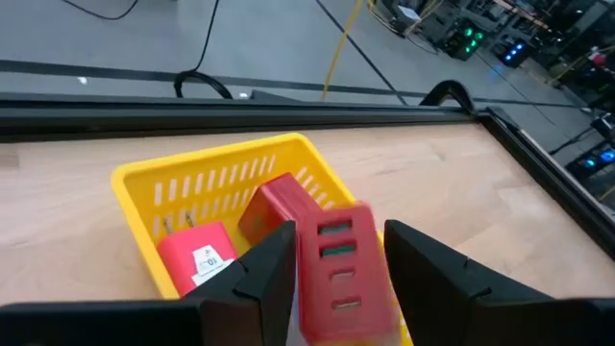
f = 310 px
> I'm trying to aim at the red block at (347, 311) — tell me the sideways and up/down shift.
Right by 0.0 in, down by 0.4 in.
> I want to know how far the red block at (347, 311) is from the camera.
3.4 in.
